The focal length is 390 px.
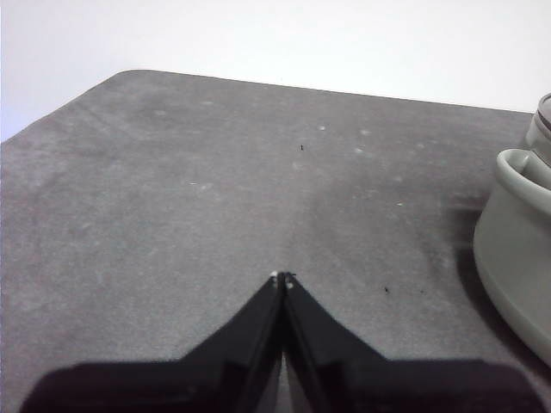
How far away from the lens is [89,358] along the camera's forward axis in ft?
0.764

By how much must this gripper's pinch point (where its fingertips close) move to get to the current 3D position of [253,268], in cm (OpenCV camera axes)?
(-2.3, 2.2, 17.8)

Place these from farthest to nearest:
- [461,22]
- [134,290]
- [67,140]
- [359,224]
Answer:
[461,22] > [67,140] > [359,224] > [134,290]

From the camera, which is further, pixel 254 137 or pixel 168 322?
pixel 254 137

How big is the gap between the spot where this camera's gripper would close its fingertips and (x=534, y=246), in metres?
0.183

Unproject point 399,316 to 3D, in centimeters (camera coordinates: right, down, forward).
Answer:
(8.5, 7.9, 28.4)

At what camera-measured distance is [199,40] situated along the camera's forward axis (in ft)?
2.319

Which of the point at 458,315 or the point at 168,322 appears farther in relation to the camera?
the point at 458,315

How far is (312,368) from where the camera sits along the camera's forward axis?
7.6 cm

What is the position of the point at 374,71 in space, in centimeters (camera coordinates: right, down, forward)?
(17.1, -25.0, 72.4)

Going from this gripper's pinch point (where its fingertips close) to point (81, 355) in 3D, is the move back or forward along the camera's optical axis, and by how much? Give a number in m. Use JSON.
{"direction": "forward", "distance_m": 0.101}

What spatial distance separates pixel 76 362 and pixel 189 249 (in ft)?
0.383

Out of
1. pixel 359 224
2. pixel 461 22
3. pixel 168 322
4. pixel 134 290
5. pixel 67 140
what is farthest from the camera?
pixel 461 22

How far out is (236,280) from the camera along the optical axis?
0.299 m

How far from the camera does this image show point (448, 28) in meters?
0.677

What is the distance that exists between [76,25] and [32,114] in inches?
8.20

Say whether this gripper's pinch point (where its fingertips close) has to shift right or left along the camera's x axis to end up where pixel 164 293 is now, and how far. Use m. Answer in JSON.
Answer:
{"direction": "left", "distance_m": 0.084}

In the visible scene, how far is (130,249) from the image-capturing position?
31.6cm

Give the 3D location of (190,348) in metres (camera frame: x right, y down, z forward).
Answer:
(-0.057, 0.088, 0.244)

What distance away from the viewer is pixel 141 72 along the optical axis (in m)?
0.729

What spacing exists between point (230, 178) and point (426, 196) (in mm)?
218

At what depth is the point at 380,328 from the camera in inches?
10.77

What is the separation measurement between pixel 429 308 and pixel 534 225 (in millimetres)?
97

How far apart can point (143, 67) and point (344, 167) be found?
47.6 cm

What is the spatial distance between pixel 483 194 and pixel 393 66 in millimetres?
359

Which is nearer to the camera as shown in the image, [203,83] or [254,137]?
[254,137]

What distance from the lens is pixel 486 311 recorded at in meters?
0.296
